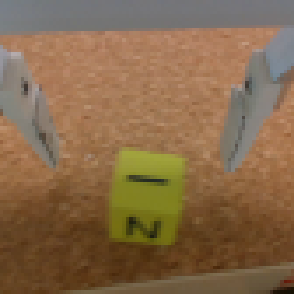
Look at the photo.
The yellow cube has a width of 3.2 cm.
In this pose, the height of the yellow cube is 3.6 cm.
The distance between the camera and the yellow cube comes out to 17.0 cm.
